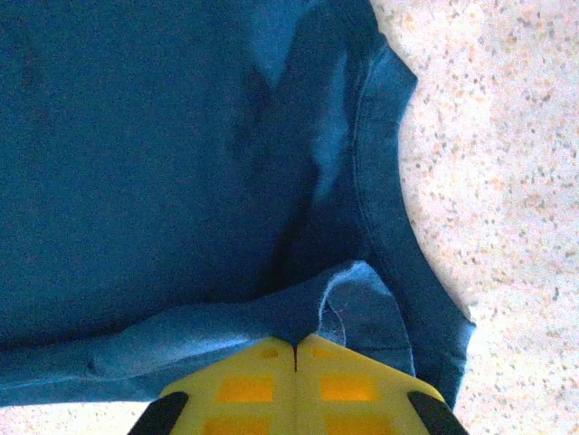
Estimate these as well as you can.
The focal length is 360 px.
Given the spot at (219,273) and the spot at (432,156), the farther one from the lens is the spot at (219,273).
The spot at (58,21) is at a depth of 21.2 cm.
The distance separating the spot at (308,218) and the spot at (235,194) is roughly 4.9 cm.
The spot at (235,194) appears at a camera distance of 22.3 cm.
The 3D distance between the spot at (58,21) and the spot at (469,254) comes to 27.9 cm.
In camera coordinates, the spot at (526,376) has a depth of 21.2 cm.
